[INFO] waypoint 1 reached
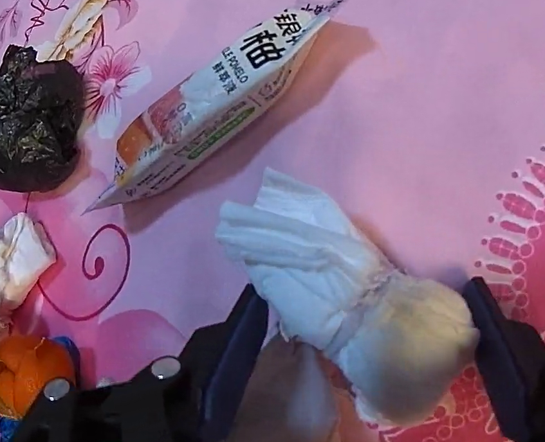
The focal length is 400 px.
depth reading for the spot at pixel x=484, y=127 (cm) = 12.1
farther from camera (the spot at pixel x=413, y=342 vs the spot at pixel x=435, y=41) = spot at pixel x=435, y=41
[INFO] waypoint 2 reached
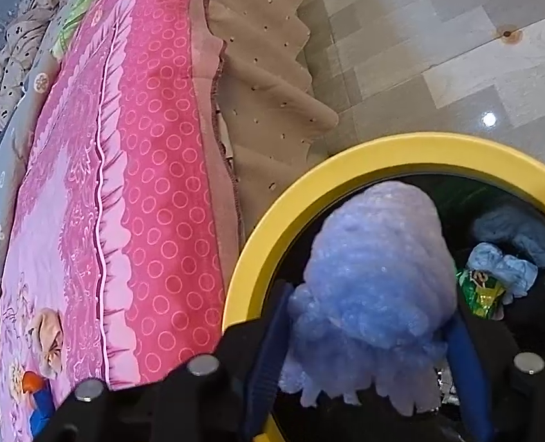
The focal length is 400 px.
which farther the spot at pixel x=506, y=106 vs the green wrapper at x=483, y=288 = spot at pixel x=506, y=106
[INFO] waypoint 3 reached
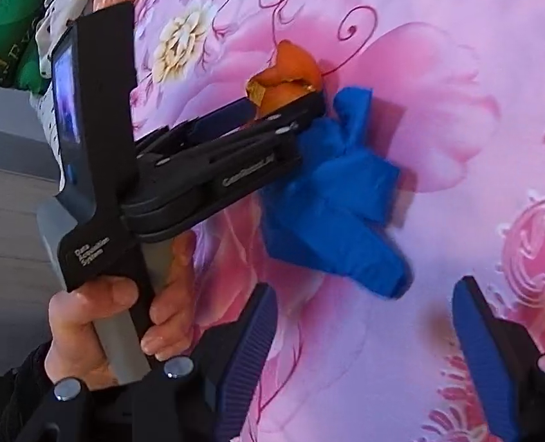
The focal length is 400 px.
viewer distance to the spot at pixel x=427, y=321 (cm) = 17.1
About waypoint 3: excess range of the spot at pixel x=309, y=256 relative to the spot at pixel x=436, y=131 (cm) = 3.0
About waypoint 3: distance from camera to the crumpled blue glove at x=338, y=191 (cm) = 19.3
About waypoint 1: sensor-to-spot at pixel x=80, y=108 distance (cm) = 20.5
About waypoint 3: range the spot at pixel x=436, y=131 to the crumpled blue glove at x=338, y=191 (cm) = 5.8
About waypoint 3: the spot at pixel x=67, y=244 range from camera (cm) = 14.6
